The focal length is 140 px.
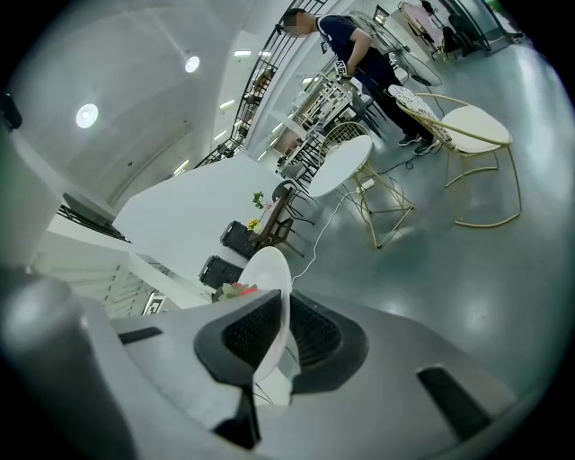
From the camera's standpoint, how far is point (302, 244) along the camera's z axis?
1970 mm

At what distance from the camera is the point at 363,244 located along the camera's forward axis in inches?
42.20

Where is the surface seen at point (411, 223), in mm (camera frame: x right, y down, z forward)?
(893, -26, 781)

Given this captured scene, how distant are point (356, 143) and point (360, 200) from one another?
83.4 cm

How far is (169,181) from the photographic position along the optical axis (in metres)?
2.760

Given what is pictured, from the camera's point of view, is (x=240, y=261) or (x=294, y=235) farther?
(x=240, y=261)

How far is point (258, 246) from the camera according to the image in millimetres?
2868

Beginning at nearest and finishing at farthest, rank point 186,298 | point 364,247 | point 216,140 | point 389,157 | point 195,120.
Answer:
point 364,247 → point 389,157 → point 186,298 → point 195,120 → point 216,140

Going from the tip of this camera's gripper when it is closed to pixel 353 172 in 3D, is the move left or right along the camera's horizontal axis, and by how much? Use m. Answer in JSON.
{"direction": "right", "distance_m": 0.302}

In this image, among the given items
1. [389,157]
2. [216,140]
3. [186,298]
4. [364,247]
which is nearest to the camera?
[364,247]

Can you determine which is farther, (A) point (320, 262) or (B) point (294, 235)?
(B) point (294, 235)

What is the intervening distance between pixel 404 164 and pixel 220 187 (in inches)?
148.60

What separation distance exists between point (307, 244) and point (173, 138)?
24.990ft

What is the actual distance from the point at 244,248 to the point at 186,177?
2.510 m

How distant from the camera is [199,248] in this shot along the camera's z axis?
2.739 meters

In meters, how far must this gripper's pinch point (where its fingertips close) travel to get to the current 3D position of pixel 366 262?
1.078

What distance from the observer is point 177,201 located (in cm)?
276.6

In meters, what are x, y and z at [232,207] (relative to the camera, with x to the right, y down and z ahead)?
(-1.400, -0.484, 3.335)

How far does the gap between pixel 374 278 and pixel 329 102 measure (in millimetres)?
5121

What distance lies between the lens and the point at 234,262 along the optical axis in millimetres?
2949

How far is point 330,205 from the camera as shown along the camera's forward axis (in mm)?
1925

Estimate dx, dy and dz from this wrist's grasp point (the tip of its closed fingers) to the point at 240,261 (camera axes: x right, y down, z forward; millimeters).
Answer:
(-1068, 756, 2896)

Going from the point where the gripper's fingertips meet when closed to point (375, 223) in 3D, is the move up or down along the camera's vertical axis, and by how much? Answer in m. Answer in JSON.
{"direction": "up", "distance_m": 0.085}

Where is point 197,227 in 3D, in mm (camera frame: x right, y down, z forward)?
(-2084, 21, 2838)

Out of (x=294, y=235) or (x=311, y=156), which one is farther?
(x=311, y=156)

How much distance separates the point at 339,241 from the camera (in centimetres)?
136.2

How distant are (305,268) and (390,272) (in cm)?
98.2
